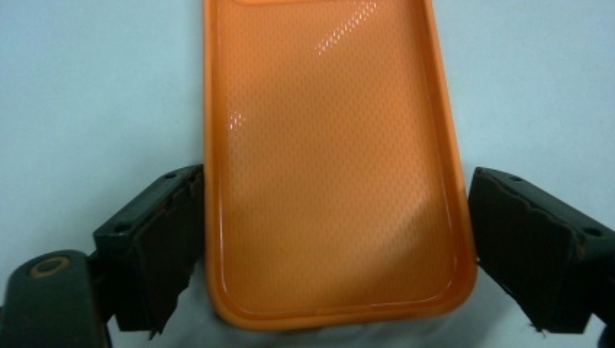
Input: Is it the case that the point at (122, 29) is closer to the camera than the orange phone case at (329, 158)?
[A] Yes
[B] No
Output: [B]
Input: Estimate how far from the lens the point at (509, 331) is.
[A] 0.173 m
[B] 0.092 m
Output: [B]
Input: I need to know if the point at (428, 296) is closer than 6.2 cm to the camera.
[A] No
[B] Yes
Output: [A]
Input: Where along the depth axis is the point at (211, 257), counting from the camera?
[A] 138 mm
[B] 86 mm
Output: [B]
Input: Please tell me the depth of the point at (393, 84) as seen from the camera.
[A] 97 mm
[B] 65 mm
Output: [A]
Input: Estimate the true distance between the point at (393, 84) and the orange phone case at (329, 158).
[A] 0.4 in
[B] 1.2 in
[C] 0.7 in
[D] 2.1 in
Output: [B]
